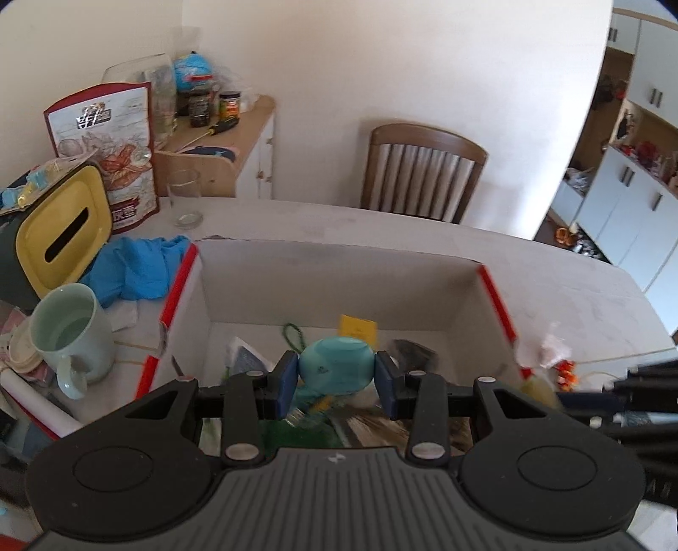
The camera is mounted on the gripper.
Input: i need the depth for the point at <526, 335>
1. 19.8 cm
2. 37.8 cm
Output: 2. 37.8 cm
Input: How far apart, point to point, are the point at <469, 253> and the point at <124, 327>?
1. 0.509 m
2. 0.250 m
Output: 1. 0.509 m
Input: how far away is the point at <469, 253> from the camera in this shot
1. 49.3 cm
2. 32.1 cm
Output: 1. 49.3 cm
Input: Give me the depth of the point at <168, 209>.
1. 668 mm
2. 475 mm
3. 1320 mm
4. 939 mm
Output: 2. 475 mm
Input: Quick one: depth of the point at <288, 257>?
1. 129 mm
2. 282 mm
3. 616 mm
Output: 2. 282 mm
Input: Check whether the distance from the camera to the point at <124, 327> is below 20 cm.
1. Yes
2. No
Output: 2. No
